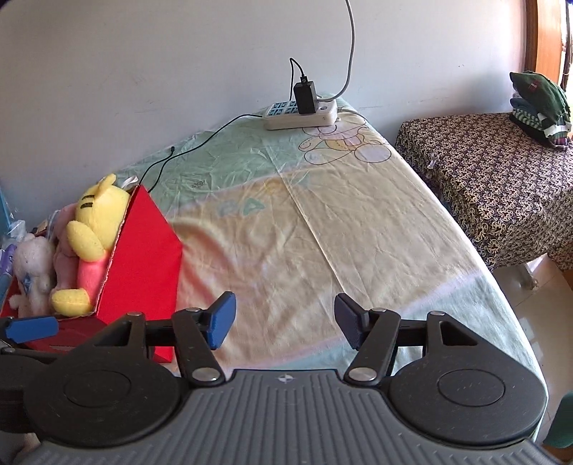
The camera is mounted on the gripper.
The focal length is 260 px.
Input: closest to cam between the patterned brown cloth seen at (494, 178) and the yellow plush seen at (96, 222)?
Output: The yellow plush
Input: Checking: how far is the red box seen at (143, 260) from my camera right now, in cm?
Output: ~27.6 cm
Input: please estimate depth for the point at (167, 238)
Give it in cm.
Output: ~34.8 cm
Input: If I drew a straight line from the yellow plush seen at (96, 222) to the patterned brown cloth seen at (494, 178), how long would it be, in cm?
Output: ~75.9 cm
